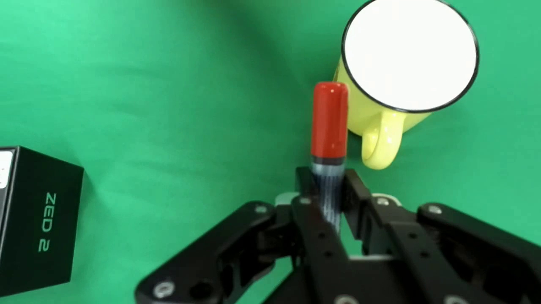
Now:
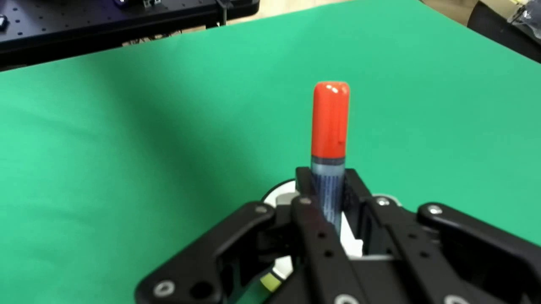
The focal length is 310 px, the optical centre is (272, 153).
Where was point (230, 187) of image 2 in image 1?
[298, 33]
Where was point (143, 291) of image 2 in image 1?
on the gripper
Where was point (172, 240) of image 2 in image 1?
[244, 90]
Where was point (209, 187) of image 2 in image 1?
[275, 35]
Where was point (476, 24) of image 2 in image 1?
out of view
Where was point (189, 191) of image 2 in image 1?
[255, 41]
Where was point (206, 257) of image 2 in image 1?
on the gripper
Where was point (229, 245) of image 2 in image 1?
on the gripper
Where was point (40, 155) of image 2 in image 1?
[95, 13]
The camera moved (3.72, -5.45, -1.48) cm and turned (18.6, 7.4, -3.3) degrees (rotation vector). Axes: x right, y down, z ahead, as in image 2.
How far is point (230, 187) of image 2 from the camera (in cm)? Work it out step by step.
In image 1: (298, 33)
Lens distortion: small
Without the rotation = (298, 33) rotated by (-18.6, -7.4, 3.3) degrees = (261, 140)
Shift in y = 140 - 187 = -47 px
Pixels from centre = 140 - 153 = -13 px
Depth = (focal length · move down - pixels from centre · move ahead) / shift = (310 · (-5.45) - (-13) · (-1.48)) / (-47) = (-1689.5 - 19.24) / (-47) = -1708.74 / (-47) = 36.4 cm
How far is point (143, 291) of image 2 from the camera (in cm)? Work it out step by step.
In image 1: it moves with the camera, so can't triangulate
Estimated depth ≈ 8.0 cm
